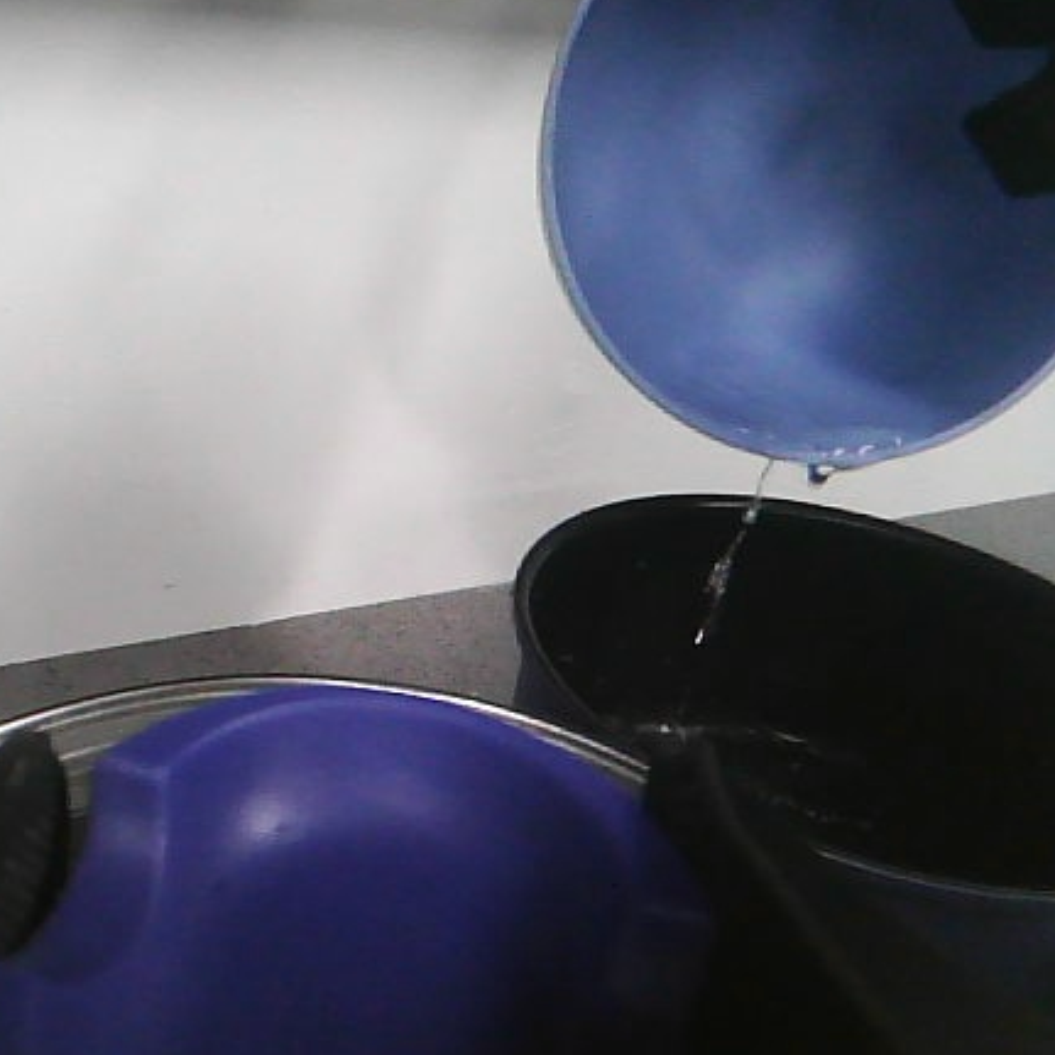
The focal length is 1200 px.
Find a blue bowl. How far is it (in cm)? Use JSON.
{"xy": [353, 904], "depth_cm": 9.4}
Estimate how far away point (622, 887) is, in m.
0.088
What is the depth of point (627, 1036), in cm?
8.3
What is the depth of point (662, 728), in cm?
41.1
